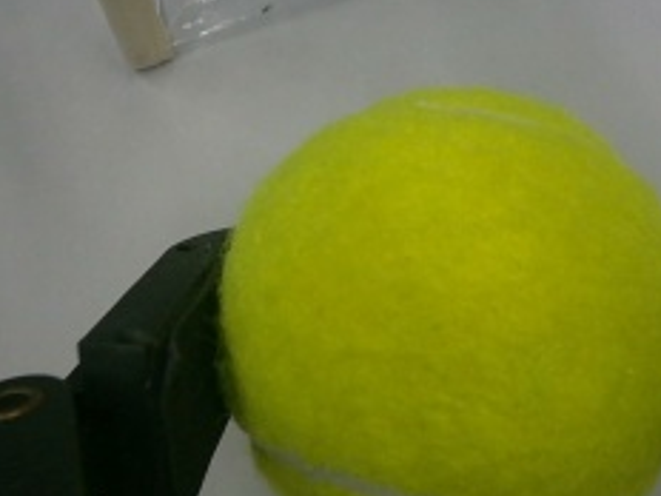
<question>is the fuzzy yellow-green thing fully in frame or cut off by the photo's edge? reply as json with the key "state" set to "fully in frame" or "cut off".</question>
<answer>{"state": "cut off"}</answer>
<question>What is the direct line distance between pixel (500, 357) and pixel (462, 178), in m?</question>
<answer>About 0.019 m.</answer>
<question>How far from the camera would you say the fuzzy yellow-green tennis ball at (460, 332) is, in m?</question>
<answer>About 0.061 m.</answer>
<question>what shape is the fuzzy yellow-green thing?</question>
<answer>it's round, like a sphere.</answer>
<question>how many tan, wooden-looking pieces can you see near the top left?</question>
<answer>just one</answer>
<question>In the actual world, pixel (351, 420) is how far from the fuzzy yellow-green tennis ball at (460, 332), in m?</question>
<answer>About 0.015 m.</answer>
